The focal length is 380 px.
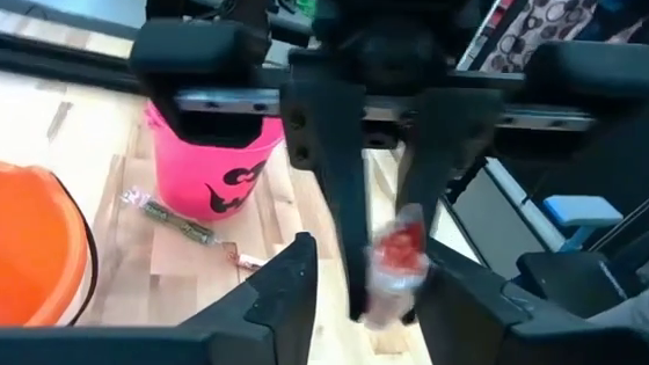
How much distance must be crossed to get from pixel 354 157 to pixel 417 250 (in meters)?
0.046

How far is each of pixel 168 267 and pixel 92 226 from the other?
0.294ft

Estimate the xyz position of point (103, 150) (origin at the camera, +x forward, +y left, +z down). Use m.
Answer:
(0.468, 0.274, -0.040)

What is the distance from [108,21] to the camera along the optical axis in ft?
8.067

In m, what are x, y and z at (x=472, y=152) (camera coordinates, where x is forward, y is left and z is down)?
(0.144, -0.057, -0.012)

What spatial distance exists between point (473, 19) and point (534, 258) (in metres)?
1.067

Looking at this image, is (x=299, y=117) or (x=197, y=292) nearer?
(x=299, y=117)

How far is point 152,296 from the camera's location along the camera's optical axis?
352mm

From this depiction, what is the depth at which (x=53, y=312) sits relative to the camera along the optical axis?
190 millimetres

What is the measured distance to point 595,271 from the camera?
1.068 m

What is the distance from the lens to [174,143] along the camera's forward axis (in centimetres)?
36.7

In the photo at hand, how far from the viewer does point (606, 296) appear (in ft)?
3.277

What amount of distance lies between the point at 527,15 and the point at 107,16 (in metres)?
2.887

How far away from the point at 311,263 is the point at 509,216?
9.110 feet

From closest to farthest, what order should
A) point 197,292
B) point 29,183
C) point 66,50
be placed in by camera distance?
point 29,183 → point 197,292 → point 66,50

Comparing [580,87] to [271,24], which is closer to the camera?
[580,87]

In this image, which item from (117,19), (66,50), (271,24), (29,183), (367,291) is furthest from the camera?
(117,19)

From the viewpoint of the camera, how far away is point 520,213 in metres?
2.592

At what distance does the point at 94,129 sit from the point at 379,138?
0.463m

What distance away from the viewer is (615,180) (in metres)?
1.933

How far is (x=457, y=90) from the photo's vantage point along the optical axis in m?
0.127

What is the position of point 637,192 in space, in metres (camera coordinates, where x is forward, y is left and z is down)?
(1.829, -1.565, 0.052)
